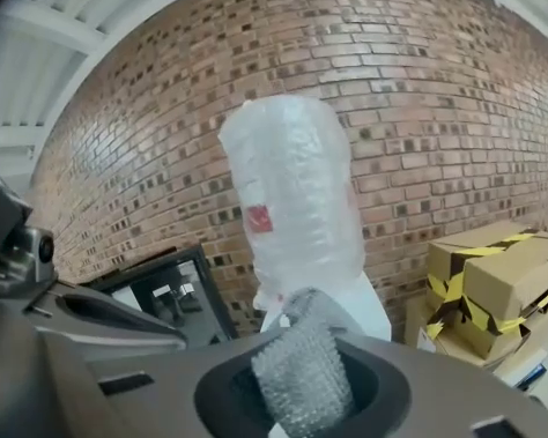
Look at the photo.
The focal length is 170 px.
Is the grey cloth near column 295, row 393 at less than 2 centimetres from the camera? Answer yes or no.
no
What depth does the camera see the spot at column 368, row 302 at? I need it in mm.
341 millimetres
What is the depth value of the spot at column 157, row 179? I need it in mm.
770 millimetres
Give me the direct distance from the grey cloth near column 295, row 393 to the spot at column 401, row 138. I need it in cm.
75.3 centimetres
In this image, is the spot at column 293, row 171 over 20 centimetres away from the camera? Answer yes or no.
yes
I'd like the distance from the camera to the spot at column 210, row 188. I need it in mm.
713 millimetres
